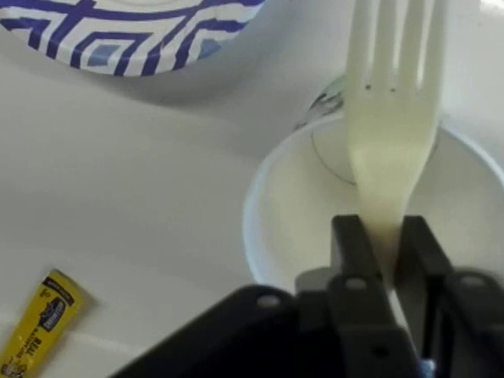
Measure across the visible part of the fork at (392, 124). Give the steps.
Physical size ≈ 2.3 cm
Opposite edges: (347, 121), (436, 128)
Apparent size = √((436 - 347)² + (128 - 121)²) = 89 px
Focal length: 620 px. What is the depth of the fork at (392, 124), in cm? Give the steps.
Depth = focal length · physical size / apparent size = 620 · 2.3 / 89 = 16.0 cm
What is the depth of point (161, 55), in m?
0.261
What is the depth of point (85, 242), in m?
0.352
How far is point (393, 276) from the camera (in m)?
0.165
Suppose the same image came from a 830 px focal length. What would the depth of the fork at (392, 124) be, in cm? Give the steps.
Depth = focal length · physical size / apparent size = 830 · 2.3 / 89 = 21.4 cm
